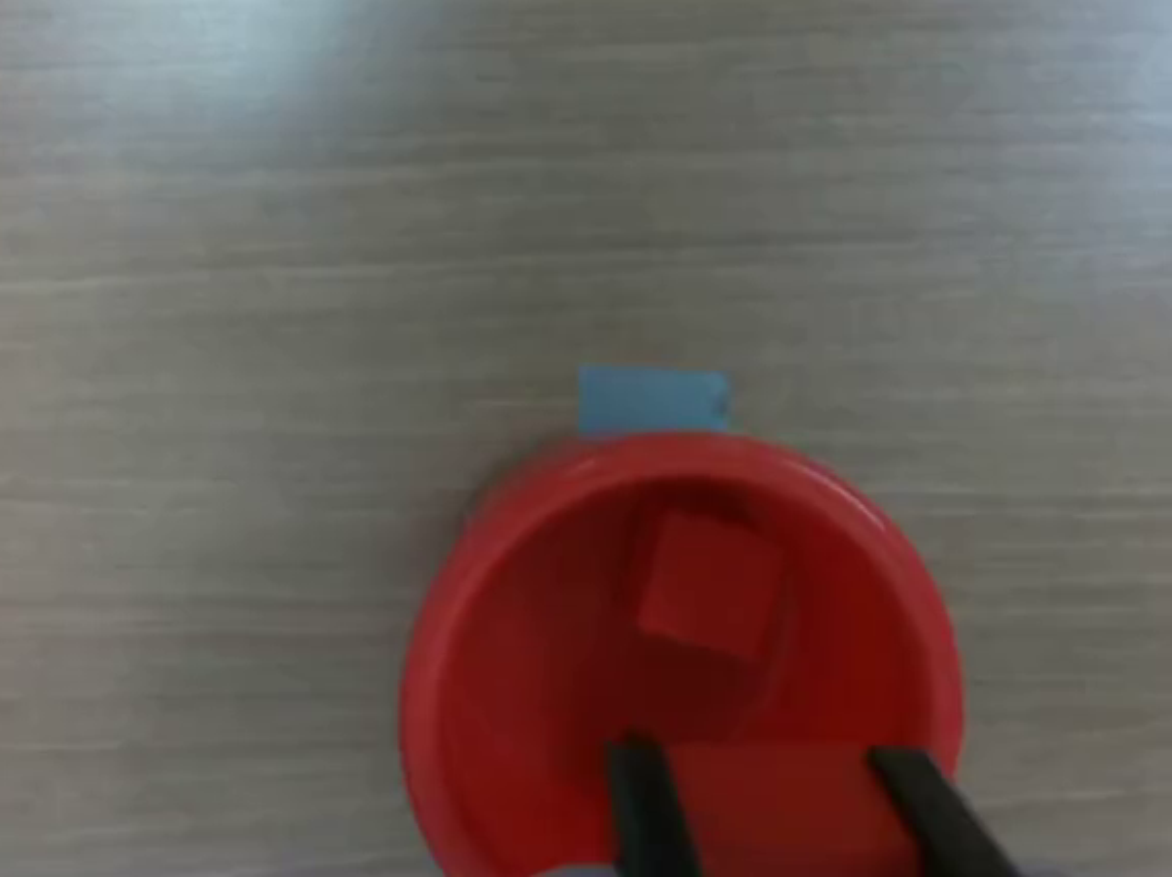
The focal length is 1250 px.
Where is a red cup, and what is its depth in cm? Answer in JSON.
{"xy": [561, 641], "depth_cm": 27.9}
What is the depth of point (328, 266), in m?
0.27
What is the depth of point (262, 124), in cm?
27.0
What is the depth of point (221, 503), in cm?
27.7
